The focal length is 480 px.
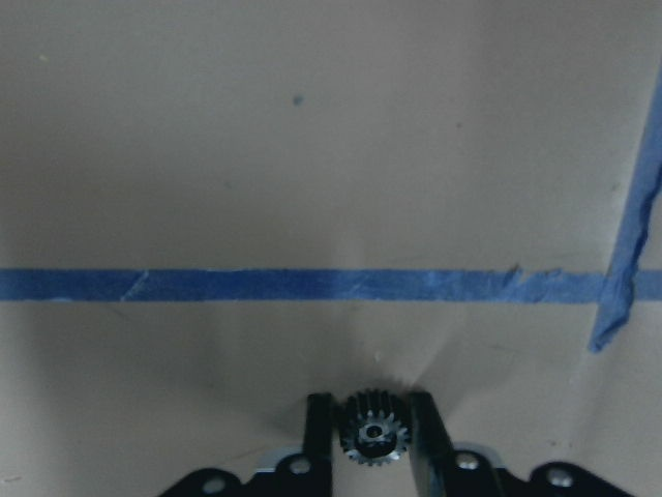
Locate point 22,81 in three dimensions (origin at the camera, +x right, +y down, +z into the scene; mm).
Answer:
(-75, -41, 115)

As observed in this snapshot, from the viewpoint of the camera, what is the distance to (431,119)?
12.1cm

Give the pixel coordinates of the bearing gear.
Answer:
(374, 433)

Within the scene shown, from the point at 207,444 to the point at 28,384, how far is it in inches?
2.30

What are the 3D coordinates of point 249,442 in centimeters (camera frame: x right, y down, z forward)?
(-2.8, 6.4, 15.9)

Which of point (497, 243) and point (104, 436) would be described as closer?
point (497, 243)

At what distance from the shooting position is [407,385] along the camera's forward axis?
0.152 metres

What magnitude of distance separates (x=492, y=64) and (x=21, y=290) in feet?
0.462

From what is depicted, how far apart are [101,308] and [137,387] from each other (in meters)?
0.029

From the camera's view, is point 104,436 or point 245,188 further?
point 104,436

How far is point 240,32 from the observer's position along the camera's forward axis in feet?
0.368

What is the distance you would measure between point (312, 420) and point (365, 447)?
1.9 centimetres

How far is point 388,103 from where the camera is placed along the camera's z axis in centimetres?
11.9

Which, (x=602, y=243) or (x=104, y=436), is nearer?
(x=602, y=243)

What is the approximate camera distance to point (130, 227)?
13.0 centimetres

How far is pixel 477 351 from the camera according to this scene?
0.147 m

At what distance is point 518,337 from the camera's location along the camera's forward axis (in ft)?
0.478

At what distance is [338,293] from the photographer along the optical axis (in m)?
0.139
